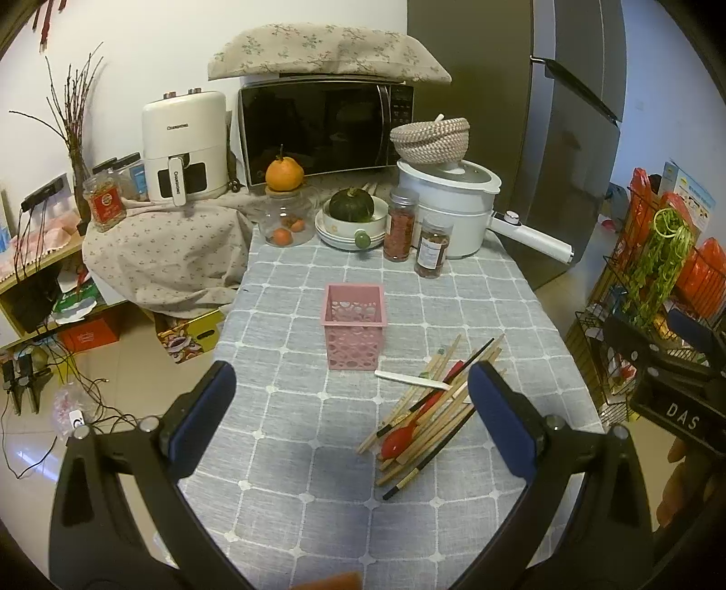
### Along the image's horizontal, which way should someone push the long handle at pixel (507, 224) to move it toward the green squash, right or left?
Left

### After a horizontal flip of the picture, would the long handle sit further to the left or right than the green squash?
Left

